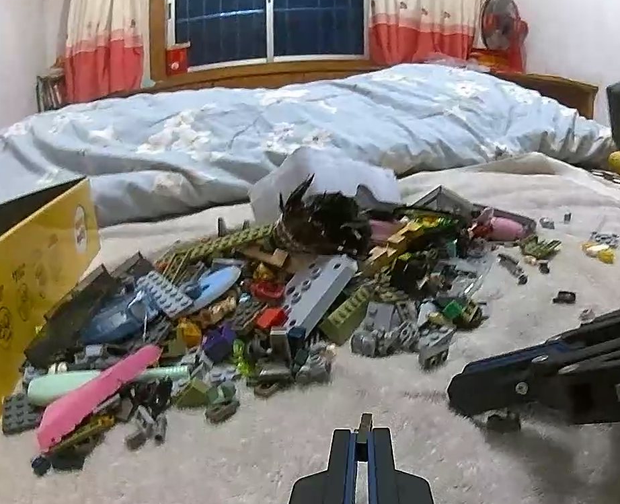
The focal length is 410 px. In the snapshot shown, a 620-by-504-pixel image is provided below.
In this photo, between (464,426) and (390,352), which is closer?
(464,426)

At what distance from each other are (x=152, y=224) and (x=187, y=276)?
0.959 feet

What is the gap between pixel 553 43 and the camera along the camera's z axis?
1.99 metres

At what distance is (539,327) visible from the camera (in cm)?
21.9

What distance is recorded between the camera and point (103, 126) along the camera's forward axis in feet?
2.43

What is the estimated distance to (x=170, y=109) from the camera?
760 mm

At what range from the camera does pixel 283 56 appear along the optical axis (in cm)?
271.0

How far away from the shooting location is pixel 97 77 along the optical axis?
6.922 feet

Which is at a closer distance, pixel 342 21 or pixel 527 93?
pixel 527 93

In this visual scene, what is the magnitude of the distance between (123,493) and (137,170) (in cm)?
56.4

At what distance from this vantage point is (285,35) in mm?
2670

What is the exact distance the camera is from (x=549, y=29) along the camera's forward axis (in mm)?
1987

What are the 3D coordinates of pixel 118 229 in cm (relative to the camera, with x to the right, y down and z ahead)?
(-25.8, -4.0, 51.6)

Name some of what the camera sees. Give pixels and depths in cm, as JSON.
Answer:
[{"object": "rumpled blue quilt", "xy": [263, 132], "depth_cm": 67.6}]

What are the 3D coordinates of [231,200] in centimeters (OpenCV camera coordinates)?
(-11.3, -7.6, 58.8)

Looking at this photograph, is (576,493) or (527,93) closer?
(576,493)

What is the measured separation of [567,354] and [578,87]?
91.34 inches

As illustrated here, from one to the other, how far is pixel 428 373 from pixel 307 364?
60 millimetres
